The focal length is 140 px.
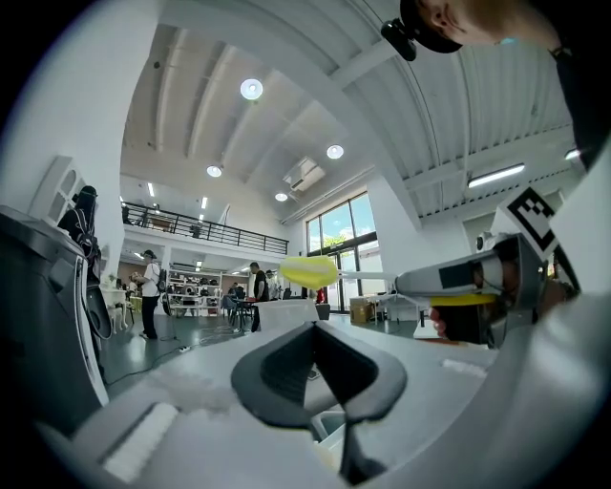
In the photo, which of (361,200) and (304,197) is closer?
(361,200)

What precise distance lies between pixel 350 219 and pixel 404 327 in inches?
152.14

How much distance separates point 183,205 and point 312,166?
5.11 meters

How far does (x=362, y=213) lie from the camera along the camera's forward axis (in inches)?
192.25

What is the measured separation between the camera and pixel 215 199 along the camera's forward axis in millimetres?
5032

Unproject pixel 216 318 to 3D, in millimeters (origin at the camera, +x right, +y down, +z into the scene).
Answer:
(-3245, 2395, 4201)

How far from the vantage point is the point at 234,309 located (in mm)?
3645

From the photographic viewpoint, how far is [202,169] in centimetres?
455.0

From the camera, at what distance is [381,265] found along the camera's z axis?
13.694 feet

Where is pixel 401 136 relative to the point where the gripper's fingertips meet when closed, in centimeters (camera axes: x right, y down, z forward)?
(106.6, -138.8, 115.1)

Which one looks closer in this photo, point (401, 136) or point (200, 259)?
point (401, 136)

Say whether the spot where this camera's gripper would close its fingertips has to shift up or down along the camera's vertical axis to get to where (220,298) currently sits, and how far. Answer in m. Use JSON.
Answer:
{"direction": "down", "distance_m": 1.745}

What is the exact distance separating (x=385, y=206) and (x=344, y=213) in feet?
5.69

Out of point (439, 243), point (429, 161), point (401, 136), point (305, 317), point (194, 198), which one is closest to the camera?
point (305, 317)

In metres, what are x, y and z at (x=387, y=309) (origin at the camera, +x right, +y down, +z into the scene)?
(2.109, 1.654, 3.500)

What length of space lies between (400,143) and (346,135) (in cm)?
325.3

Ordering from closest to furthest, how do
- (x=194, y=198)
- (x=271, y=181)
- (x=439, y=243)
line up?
(x=439, y=243), (x=194, y=198), (x=271, y=181)

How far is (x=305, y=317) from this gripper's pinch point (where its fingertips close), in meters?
0.99

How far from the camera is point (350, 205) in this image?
524.6 cm

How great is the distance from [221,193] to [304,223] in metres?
3.85

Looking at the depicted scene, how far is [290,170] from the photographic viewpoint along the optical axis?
15.764 ft

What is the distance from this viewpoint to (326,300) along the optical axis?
17.688 ft

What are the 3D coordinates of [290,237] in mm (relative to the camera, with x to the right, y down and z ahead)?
(-954, -605, 7089)

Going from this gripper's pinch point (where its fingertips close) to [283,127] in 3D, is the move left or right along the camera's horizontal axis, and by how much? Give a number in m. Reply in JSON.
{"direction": "left", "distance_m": 0.848}

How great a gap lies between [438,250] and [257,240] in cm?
645.0

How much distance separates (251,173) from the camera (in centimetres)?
537.8

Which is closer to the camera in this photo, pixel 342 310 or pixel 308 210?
pixel 342 310
